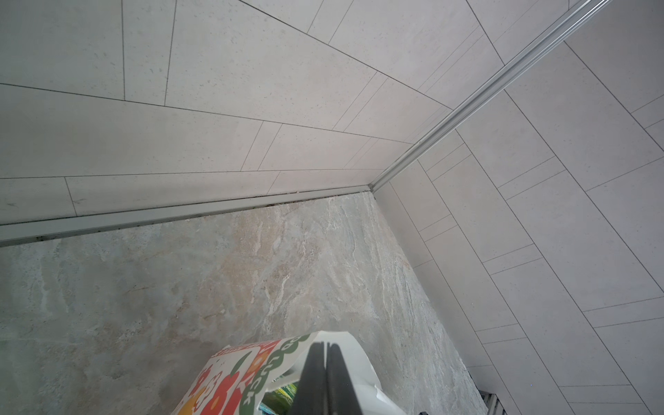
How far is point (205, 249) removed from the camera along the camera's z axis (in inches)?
16.54

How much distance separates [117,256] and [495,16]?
72.9 cm

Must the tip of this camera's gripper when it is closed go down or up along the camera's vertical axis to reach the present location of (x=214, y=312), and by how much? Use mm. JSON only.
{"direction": "down", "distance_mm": 89}

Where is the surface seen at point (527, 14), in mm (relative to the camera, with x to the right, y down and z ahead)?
(402, -376, 456)

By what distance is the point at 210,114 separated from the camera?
0.321 meters

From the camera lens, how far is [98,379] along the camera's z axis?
0.280m

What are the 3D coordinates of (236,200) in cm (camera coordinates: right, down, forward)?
(-18.7, -4.1, 51.4)

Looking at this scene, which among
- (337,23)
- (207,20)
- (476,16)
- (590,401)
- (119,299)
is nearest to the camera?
(207,20)

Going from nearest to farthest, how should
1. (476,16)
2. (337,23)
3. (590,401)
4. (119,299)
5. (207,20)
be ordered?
(207,20)
(337,23)
(119,299)
(476,16)
(590,401)

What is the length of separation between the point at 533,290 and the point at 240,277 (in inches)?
29.75

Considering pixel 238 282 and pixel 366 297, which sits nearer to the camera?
pixel 238 282

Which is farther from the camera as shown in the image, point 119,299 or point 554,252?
point 554,252

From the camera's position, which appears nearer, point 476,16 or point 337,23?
point 337,23

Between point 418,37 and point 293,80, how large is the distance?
0.725 ft

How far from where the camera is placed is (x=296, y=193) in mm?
637

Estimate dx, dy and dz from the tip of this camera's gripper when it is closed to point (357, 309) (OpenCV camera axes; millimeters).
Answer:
(88, 147, 462)

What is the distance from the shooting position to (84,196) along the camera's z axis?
0.334 metres

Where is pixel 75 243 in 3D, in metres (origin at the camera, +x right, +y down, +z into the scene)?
(-0.342, 0.030, 0.324)

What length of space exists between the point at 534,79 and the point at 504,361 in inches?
28.84

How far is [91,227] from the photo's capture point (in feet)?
1.138

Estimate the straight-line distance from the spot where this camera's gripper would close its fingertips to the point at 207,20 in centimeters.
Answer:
29.5

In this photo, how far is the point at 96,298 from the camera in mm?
311

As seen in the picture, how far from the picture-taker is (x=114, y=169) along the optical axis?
1.060ft

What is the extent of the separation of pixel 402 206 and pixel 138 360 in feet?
2.626

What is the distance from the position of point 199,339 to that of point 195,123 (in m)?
0.297

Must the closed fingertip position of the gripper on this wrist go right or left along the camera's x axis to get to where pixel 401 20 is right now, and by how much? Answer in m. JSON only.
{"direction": "right", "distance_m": 0.115}

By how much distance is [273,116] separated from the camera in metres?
0.376
